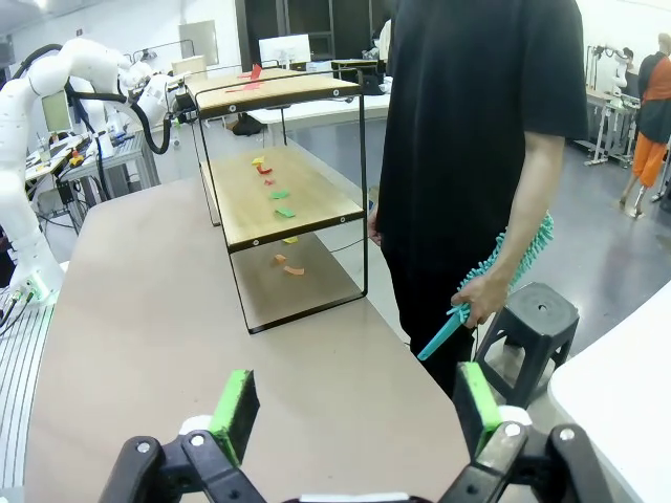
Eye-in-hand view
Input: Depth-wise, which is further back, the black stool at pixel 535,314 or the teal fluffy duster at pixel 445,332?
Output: The black stool is the farther one.
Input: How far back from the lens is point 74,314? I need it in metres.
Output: It's about 0.630 m away.
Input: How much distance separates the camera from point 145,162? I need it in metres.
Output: About 2.189 m.
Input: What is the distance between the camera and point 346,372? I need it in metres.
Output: The camera is 0.503 m from point 346,372.
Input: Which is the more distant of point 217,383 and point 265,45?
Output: Farther: point 265,45
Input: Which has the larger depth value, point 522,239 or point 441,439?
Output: Point 522,239 is deeper.
